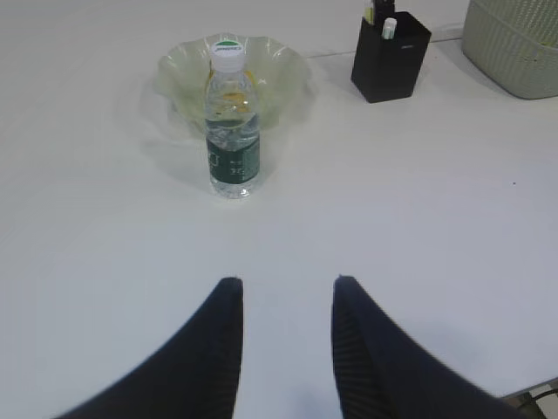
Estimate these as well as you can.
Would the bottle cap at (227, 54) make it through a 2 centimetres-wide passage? No.
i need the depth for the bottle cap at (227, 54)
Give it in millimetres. 388 millimetres.
